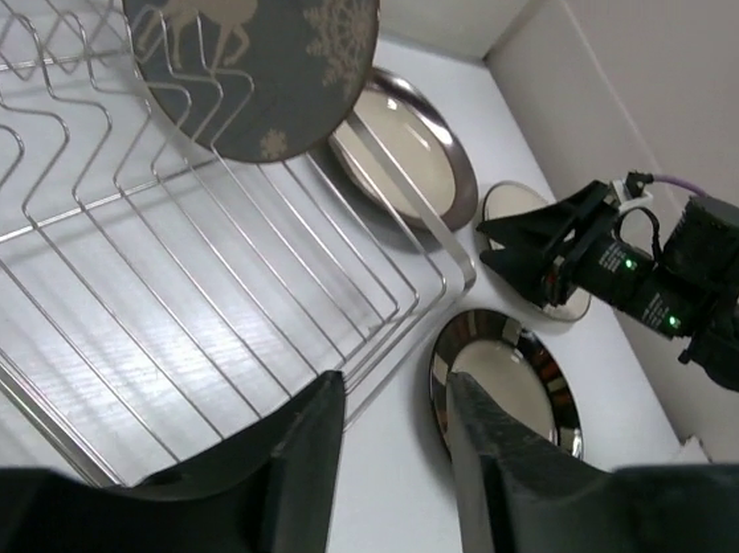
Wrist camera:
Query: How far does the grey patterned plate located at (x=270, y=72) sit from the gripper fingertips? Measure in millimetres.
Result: 326
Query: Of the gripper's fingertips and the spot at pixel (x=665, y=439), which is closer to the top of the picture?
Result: The gripper's fingertips
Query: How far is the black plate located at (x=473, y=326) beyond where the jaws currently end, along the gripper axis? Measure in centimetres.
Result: 26.2
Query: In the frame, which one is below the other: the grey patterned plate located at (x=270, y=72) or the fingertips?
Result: The fingertips
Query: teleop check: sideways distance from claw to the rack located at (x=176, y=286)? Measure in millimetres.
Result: left: 165
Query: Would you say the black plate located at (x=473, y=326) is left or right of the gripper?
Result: right
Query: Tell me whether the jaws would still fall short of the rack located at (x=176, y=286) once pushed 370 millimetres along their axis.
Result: No
